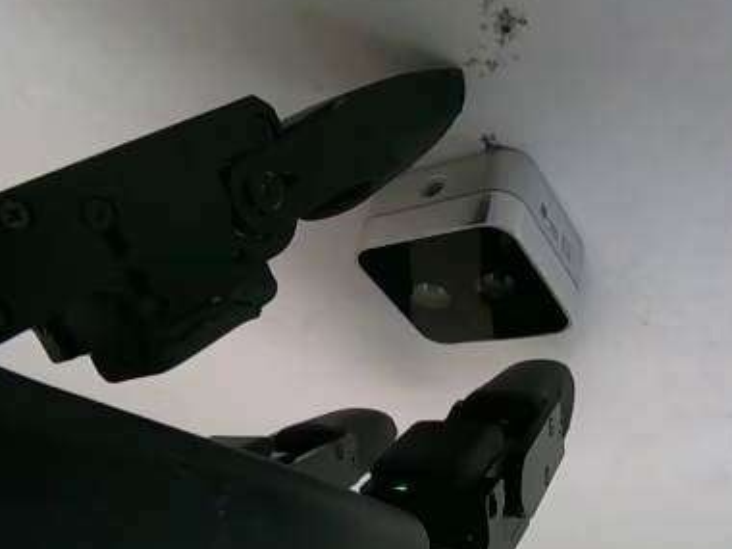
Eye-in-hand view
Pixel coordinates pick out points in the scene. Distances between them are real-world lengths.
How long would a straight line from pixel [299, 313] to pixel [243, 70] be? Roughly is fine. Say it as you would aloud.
Ten centimetres.
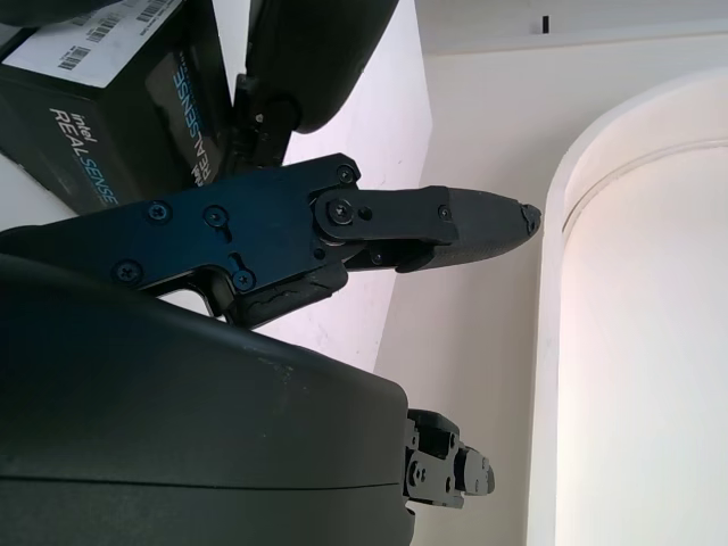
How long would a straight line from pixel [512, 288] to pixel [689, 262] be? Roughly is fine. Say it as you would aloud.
Thirty-three centimetres.
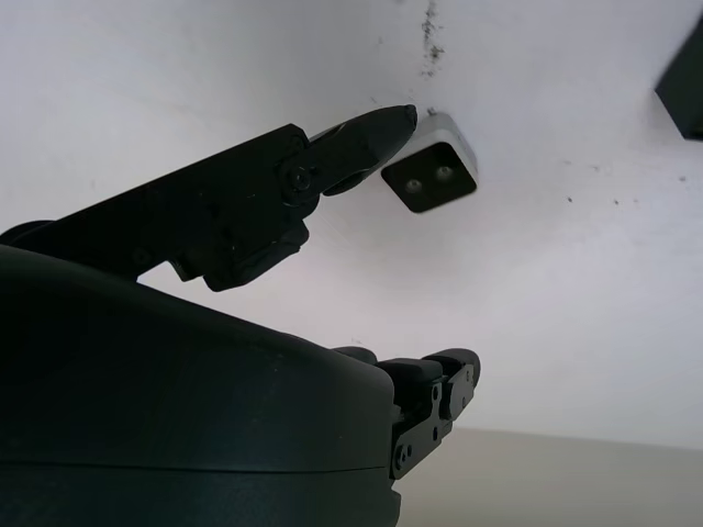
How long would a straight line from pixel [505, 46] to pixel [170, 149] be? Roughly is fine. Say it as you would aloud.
Nineteen centimetres.
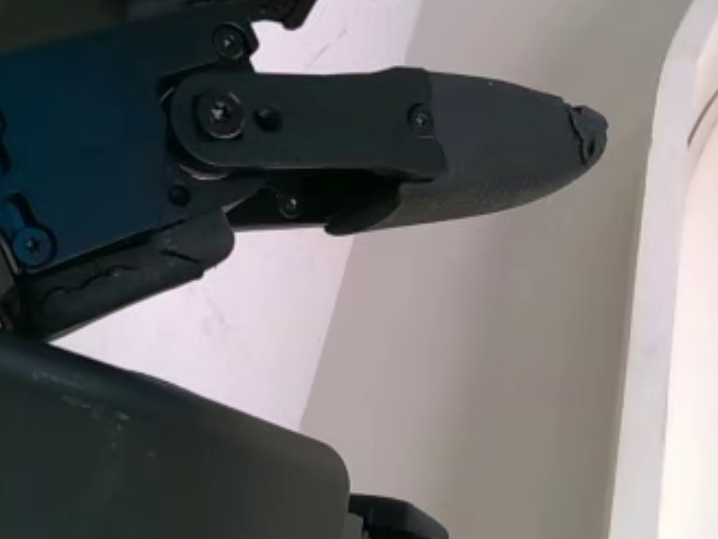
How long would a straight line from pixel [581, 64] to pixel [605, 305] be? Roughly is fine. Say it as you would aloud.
Thirty centimetres.
